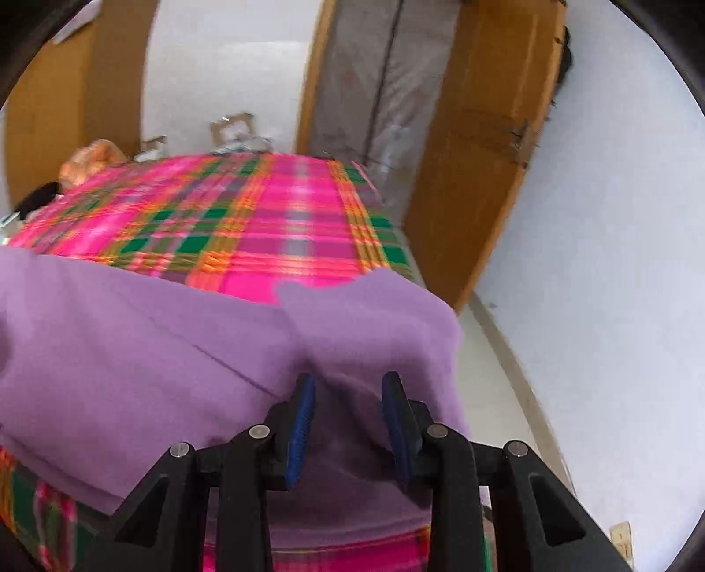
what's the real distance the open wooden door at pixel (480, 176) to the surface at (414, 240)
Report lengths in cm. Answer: About 76.9 centimetres.
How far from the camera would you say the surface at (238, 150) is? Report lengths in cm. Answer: The surface at (238, 150) sits about 103.1 centimetres away.
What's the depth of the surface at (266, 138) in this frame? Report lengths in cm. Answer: The surface at (266, 138) sits about 107.4 centimetres away.
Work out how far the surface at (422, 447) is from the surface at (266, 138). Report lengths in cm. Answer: 139.1 centimetres or so.
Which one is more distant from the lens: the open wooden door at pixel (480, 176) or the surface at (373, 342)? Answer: The open wooden door at pixel (480, 176) is the more distant one.
